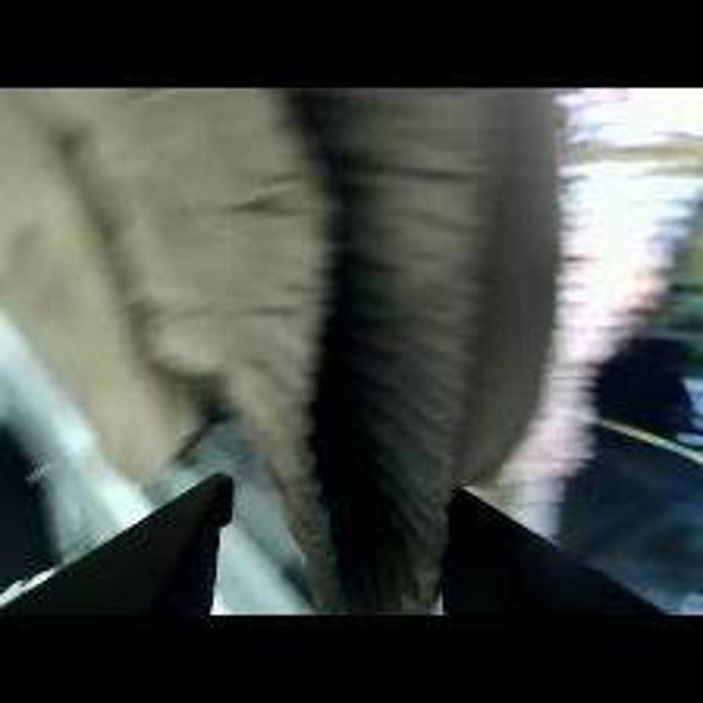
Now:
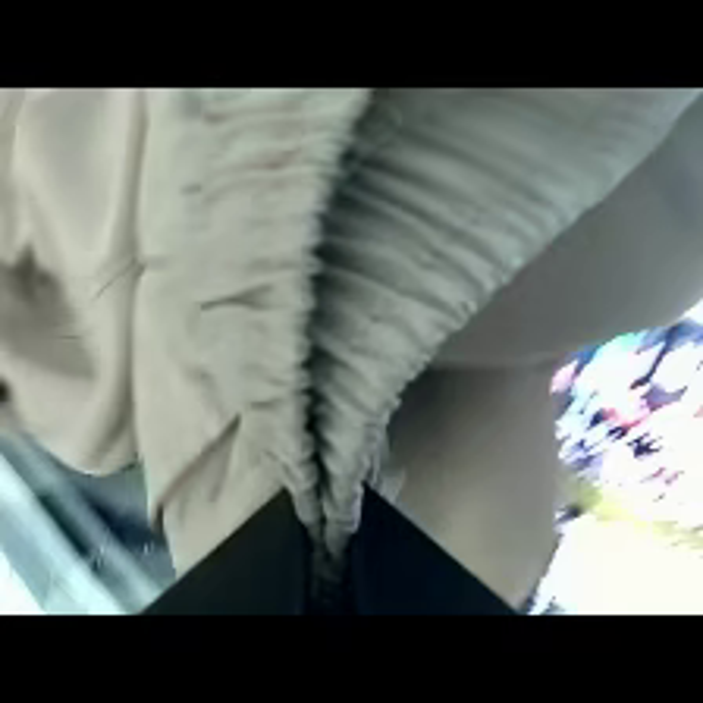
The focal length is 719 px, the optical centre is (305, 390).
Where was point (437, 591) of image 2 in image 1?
on the gripper
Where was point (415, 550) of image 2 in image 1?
on the gripper
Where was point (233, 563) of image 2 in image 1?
on the gripper
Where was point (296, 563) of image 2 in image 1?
on the gripper
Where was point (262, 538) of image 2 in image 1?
on the gripper
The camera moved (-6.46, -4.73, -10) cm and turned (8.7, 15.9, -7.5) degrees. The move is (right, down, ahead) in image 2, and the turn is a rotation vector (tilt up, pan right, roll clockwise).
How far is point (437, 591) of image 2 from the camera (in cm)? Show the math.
Same point in image 1: it moves with the camera, so can't triangulate
Depth by eye ≈ 10.8 cm
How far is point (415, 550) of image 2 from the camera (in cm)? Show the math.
Same point in image 1: it moves with the camera, so can't triangulate
Depth by eye ≈ 12.2 cm
